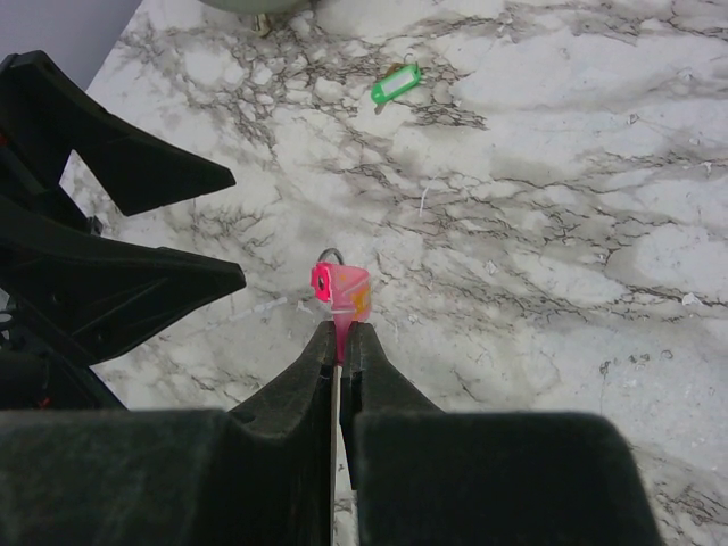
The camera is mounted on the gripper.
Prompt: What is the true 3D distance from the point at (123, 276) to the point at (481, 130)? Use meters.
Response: About 0.28 meters

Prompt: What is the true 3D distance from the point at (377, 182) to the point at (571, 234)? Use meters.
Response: About 0.16 meters

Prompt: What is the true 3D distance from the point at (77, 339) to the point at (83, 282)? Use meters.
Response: About 0.03 meters

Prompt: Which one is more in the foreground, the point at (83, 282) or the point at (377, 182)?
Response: The point at (83, 282)

